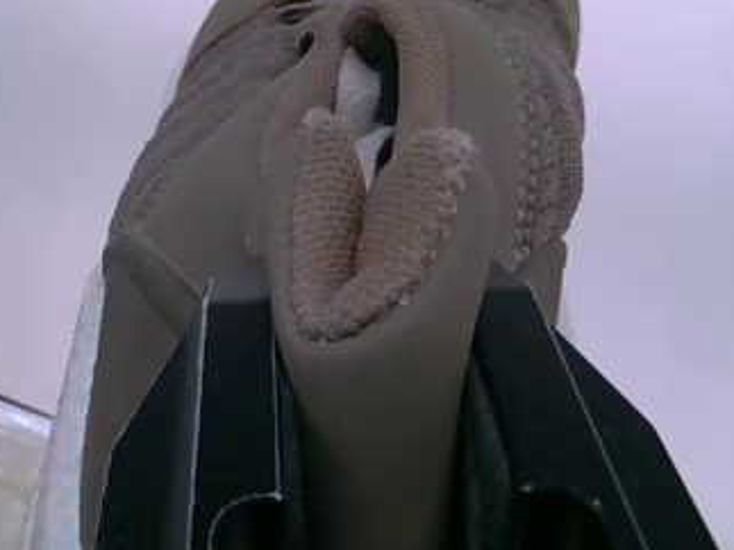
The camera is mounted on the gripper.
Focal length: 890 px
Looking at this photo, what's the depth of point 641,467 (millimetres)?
Approximately 67 mm.
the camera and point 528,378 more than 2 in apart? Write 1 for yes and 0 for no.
1
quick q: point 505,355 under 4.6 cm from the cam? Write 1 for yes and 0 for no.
0
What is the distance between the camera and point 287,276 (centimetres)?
Point 287,276 sits about 7.3 cm away.
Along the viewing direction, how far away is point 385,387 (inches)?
Somewhere near 2.7 in.
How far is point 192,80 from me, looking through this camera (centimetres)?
Looks like 13.2 cm.
